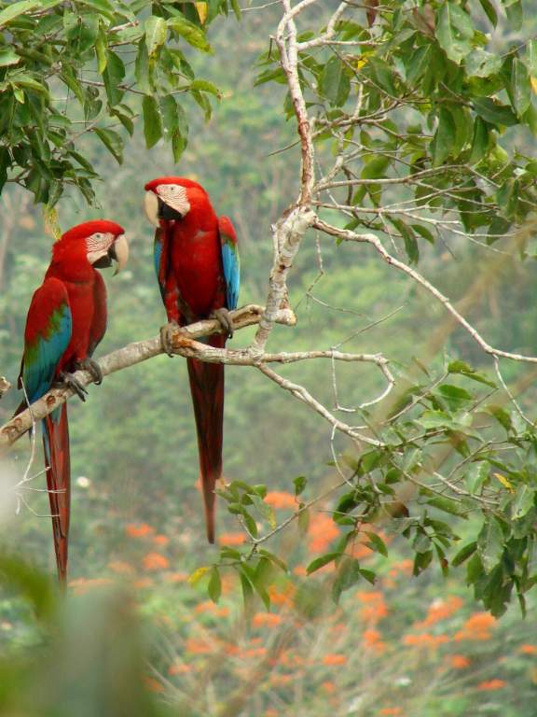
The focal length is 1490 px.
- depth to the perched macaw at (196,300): 12.5 feet
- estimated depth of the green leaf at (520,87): 9.5 feet
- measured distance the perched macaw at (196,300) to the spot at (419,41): 3.5 feet
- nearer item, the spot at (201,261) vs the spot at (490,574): The spot at (490,574)
